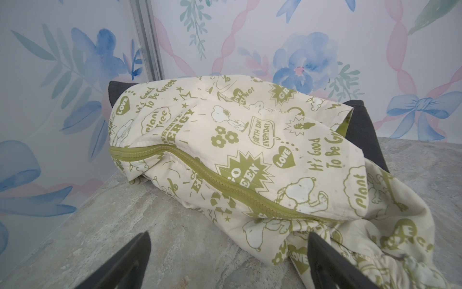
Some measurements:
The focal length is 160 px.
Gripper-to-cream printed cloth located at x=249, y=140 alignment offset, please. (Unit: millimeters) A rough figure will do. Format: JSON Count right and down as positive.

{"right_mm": 30, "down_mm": -8}

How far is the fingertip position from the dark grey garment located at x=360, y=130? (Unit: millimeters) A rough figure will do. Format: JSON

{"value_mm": 274}

